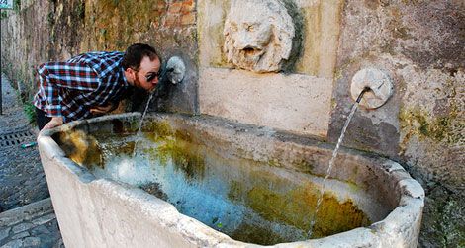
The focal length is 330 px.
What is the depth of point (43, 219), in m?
2.504
